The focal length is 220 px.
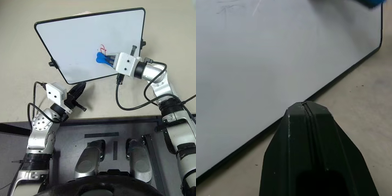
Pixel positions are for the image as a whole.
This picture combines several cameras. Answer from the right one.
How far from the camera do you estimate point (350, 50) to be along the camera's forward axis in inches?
8.47

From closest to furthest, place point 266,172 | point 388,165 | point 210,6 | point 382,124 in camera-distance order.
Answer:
point 266,172 < point 210,6 < point 388,165 < point 382,124

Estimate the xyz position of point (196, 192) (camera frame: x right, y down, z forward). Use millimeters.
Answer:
(-55, 53, 118)

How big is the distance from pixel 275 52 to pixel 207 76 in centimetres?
4.8

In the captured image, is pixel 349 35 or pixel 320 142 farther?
pixel 349 35

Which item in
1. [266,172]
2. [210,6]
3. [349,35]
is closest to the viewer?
[266,172]

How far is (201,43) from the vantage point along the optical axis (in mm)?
99

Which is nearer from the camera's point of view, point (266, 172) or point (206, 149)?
point (266, 172)

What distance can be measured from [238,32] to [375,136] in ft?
0.381

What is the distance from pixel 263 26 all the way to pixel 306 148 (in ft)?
0.282

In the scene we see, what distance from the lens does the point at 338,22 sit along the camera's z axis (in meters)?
0.190

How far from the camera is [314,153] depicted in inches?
2.54

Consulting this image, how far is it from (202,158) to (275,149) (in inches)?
2.40

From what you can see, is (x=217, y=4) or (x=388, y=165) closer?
(x=217, y=4)

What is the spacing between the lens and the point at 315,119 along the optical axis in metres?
0.075

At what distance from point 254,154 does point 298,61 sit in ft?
0.234

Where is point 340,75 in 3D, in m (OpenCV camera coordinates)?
(0.044, -0.022, 0.210)

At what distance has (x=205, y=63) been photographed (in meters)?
0.102

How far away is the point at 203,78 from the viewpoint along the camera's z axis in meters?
0.102

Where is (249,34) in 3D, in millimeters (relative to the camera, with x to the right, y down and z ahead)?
(-25, -36, 119)

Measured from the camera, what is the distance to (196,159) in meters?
0.108

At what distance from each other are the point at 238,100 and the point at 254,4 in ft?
0.182

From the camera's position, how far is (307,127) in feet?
0.238
